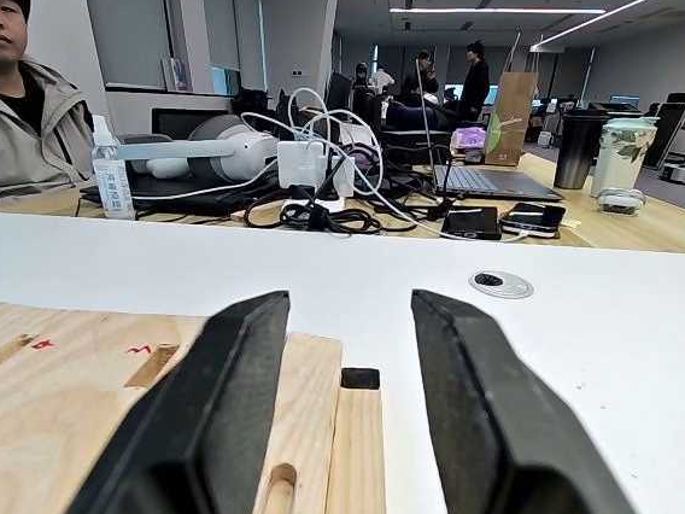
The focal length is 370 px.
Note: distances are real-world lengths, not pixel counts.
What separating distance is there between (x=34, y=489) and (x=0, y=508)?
1.1cm

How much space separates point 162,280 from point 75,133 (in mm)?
984

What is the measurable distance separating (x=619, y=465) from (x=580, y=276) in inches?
9.60

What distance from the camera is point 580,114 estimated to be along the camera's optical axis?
0.810 metres

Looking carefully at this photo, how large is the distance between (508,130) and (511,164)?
10.6 cm

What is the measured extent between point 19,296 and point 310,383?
0.291 meters

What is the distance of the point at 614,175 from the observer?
0.729 m

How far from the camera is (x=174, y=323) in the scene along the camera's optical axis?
0.235 meters

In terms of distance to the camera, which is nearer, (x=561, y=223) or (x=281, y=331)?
(x=281, y=331)

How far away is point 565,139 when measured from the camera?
84.6 cm

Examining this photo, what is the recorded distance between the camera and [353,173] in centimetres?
60.9

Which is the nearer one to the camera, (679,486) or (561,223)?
(679,486)

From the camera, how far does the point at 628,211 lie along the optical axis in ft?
2.087

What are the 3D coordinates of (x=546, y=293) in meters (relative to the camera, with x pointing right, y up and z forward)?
(0.189, -0.034, 0.335)

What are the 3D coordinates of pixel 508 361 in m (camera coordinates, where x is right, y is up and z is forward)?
(0.029, -0.019, 0.064)

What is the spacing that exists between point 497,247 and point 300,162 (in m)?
0.354

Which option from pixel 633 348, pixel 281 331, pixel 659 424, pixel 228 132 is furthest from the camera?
pixel 228 132

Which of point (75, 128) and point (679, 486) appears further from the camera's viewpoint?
point (75, 128)

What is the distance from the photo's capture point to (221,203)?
0.581 m

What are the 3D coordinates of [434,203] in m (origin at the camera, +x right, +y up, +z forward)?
(0.175, 0.101, 0.697)

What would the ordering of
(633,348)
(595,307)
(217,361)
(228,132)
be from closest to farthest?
(217,361) → (633,348) → (595,307) → (228,132)

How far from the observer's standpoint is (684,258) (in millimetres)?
417

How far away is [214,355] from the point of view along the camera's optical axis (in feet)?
0.217
